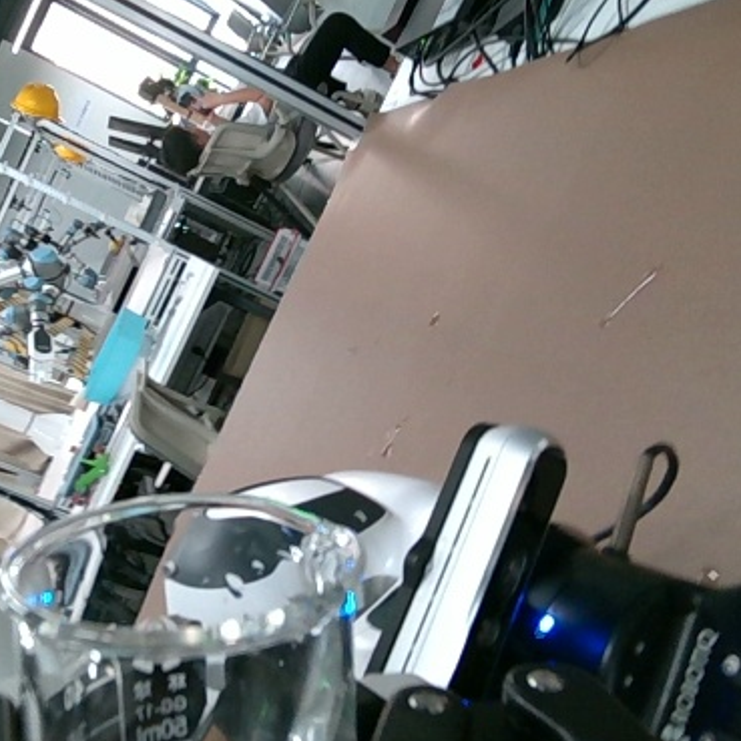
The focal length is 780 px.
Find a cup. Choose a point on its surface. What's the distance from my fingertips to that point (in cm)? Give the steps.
Where the fingertips would meet: at (220, 627), depth: about 16.4 cm
Cup: at (171, 707), depth: about 9.9 cm
Ahead = object depth - fingertip depth = 9.9 - 16.4 = -6.5 cm
Right of the fingertips: about -0.2 cm
Down from the fingertips: about -1.3 cm
Straight-line distance = sqrt(ahead^2 + right^2 + down^2) = sqrt((-6.5)^2 + (-0.2)^2 + (-1.3)^2) = 6.6 cm
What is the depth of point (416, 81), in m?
1.206
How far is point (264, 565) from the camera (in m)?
0.141
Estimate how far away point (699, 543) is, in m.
0.423
